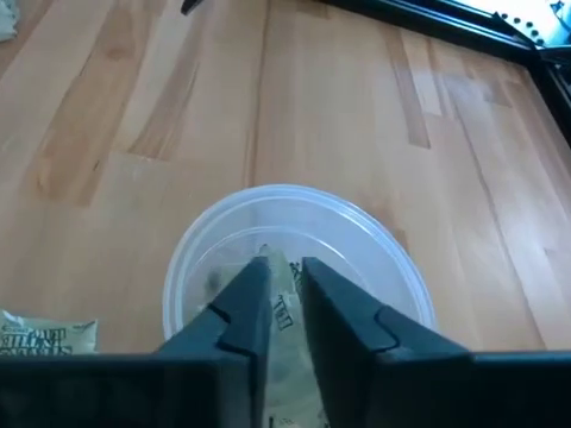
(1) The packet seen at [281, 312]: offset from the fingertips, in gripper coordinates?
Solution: 2 millimetres left, 31 millimetres down and 29 millimetres forward
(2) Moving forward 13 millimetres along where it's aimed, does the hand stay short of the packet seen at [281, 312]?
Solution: Yes
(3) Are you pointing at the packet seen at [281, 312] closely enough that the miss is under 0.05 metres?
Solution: Yes
